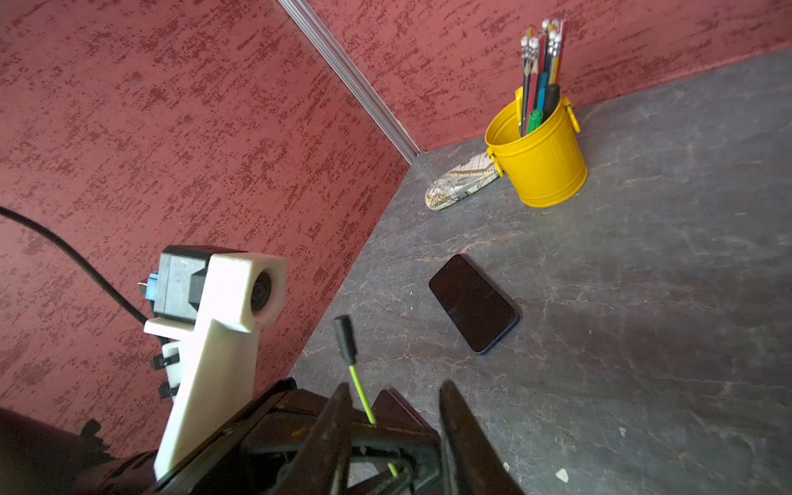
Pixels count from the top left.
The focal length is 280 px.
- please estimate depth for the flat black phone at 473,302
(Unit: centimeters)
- Around 37.7 centimeters
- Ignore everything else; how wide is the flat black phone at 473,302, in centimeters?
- Around 7.5 centimeters
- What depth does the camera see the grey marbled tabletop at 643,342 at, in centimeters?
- Around 24.7 centimeters
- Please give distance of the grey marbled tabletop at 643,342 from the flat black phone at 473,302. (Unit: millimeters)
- Around 172 millimeters
